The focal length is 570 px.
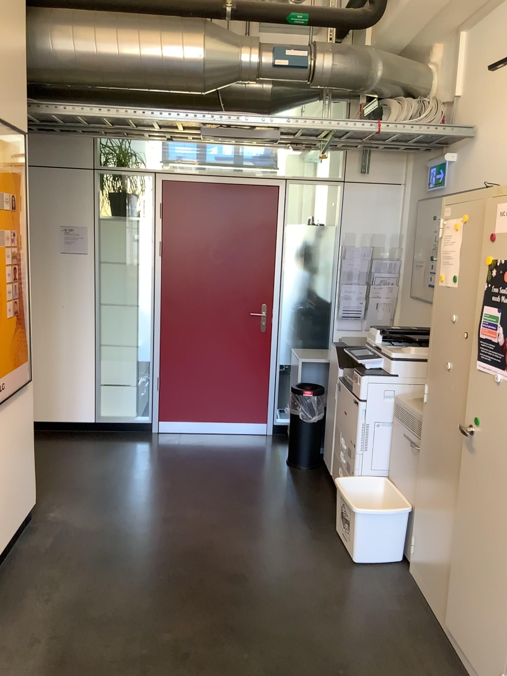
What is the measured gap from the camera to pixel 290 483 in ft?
12.9

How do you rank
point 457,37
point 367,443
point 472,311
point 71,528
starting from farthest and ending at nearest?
point 457,37, point 367,443, point 71,528, point 472,311

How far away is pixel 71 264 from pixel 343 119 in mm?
2379

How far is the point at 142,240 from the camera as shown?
4.68 metres

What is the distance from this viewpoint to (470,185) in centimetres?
349

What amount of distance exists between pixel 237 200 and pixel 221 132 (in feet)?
3.49

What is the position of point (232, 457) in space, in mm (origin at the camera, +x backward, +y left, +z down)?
(-4371, 155, 976)

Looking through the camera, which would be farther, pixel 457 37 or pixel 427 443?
pixel 457 37

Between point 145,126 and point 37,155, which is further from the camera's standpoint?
point 37,155

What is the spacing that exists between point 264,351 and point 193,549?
6.80ft

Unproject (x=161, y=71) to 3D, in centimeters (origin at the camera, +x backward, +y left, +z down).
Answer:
(-327, 53, -150)

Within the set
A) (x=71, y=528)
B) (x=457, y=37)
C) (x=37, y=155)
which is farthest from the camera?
(x=37, y=155)

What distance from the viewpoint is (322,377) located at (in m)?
4.47

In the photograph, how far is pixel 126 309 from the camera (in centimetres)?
480

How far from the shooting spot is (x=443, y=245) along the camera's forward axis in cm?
242

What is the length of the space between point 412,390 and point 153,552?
162 cm

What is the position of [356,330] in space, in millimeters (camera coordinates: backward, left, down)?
(-4609, -848, -4)

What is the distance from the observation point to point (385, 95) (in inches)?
152

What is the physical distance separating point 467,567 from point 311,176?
3218 mm

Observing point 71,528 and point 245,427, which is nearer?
point 71,528

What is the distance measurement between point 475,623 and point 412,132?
2.71m

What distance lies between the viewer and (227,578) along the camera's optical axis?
2.77m

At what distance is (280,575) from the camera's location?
9.22 feet
